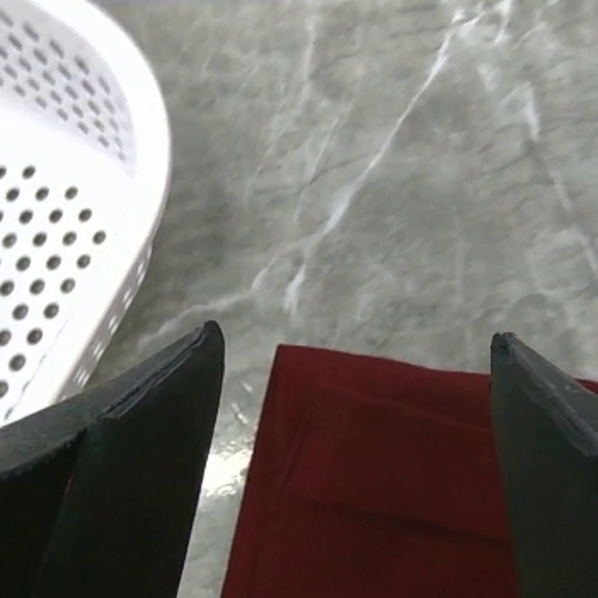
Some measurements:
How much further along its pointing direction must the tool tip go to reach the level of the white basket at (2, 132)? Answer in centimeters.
It's 14.8 centimeters.
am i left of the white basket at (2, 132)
No
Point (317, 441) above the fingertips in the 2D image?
No.
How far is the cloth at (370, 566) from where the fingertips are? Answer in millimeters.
The gap is 144 millimeters.
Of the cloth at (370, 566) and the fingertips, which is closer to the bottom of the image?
The cloth at (370, 566) is nearer the bottom of the image than the fingertips.
